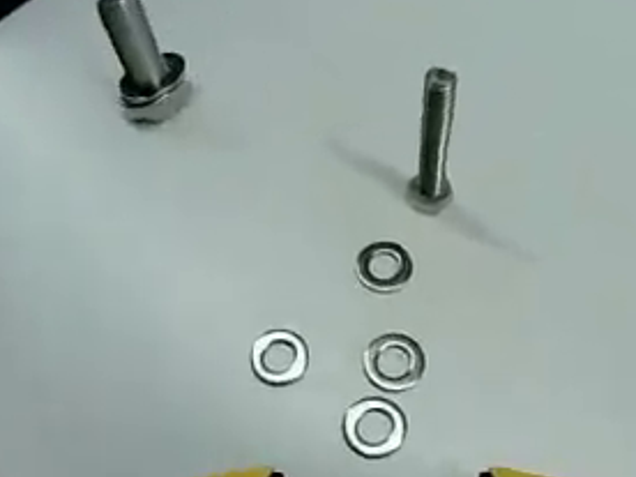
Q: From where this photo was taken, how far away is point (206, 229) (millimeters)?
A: roughly 188 millimeters
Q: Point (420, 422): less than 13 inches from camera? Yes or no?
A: yes
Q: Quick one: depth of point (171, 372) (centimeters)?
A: roughly 15.9 centimeters
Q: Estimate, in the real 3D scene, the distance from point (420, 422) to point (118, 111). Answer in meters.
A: roughly 0.209 meters
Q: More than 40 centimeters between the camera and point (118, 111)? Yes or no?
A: no
